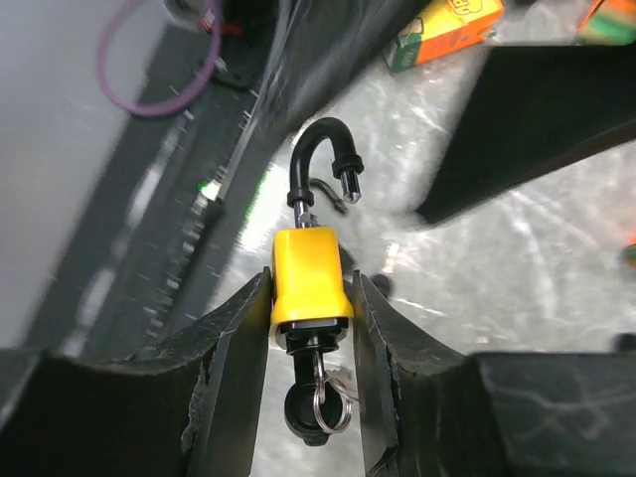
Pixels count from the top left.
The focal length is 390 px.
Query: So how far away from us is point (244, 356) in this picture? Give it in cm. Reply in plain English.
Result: It's about 10.1 cm away.
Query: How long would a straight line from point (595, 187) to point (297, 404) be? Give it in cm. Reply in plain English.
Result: That's roughly 41.5 cm.
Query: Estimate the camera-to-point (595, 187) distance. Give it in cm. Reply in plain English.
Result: I'd estimate 40.3 cm.
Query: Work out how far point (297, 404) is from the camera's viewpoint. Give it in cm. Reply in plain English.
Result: Its depth is about 12.7 cm.
